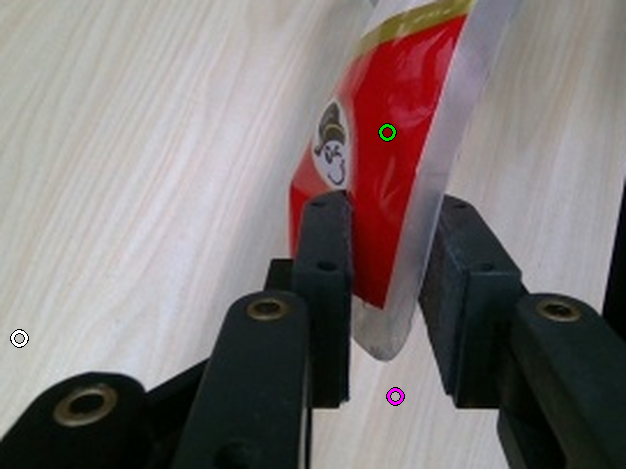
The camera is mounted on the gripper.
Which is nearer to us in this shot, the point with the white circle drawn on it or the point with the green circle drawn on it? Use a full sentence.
Between the point with the green circle drawn on it and the point with the white circle drawn on it, the nearer to the camera turns out to be the point with the green circle drawn on it.
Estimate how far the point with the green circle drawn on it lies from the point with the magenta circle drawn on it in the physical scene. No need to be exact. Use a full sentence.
In the real scene, the point with the magenta circle drawn on it and the point with the green circle drawn on it are separated by 19 cm, point to point.
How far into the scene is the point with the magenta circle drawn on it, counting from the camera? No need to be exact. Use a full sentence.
The depth of the point with the magenta circle drawn on it is 26 cm.
